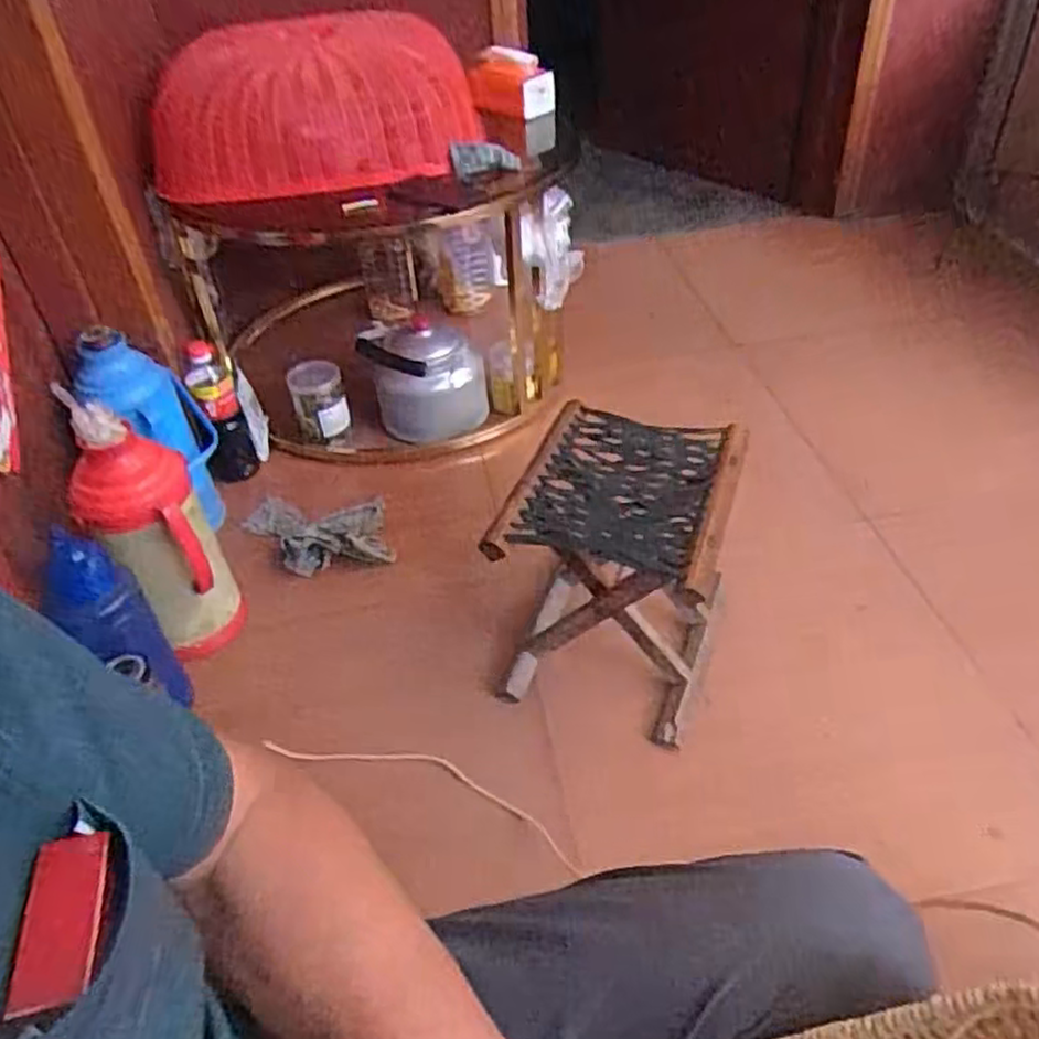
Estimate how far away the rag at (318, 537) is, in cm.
143.2
